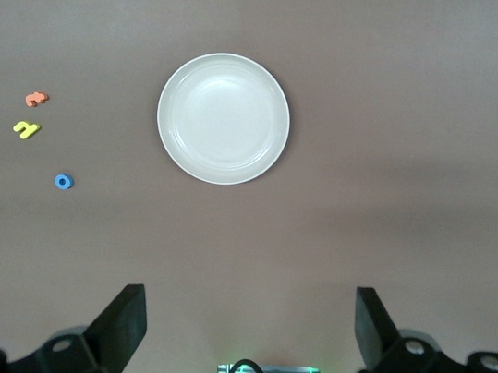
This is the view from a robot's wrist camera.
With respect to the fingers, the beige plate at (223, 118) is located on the left.
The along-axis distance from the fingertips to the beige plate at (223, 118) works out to 407 mm.
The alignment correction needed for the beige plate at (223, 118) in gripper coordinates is 70 mm left and 85 mm up.
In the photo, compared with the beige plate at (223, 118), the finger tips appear lower.
